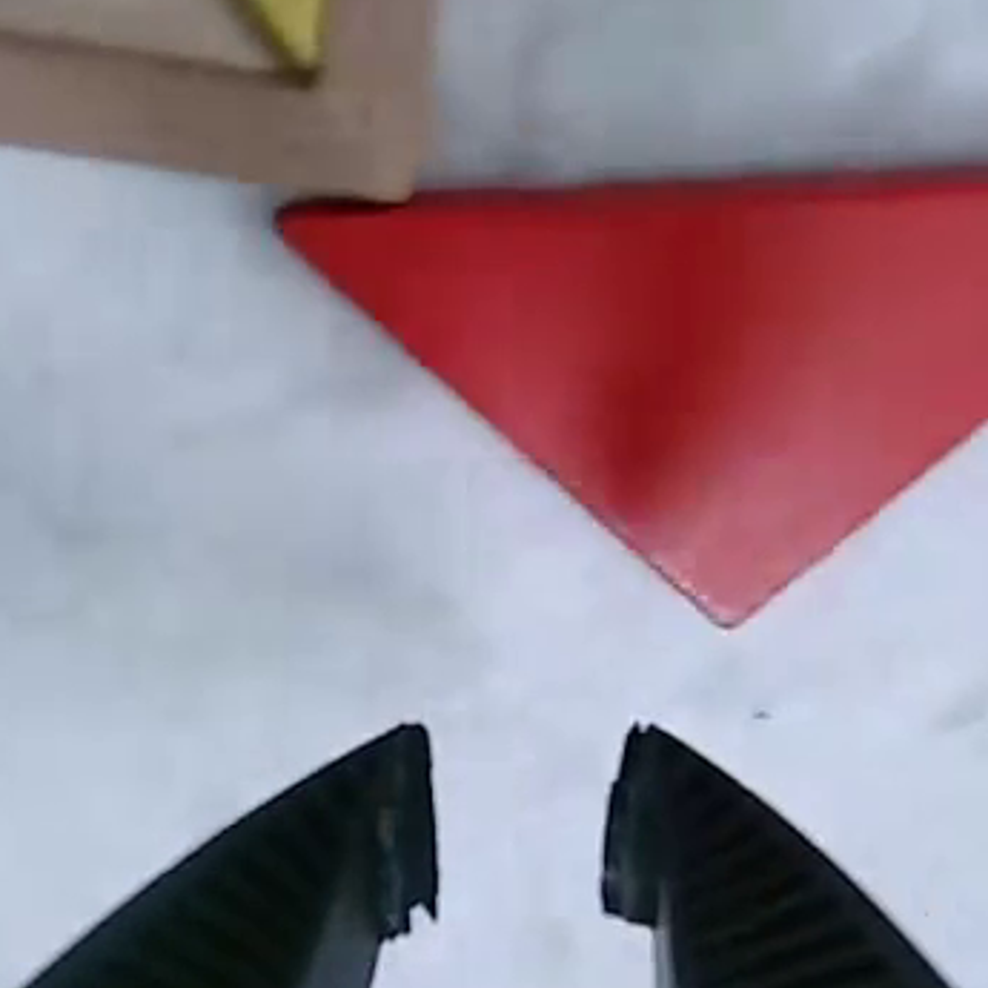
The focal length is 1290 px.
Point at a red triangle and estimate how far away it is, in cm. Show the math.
Location: (737, 365)
Endpoints: (776, 177), (792, 578)
Span in the image = √((792 - 776)² + (578 - 177)²) = 401 px
Real span ≈ 4.3 cm
Distance = focal length · real span / span in the image = 1290 · 4.3 / 401 = 13.8 cm
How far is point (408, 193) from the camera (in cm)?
12.4
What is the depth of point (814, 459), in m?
0.14
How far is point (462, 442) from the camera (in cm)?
14.5
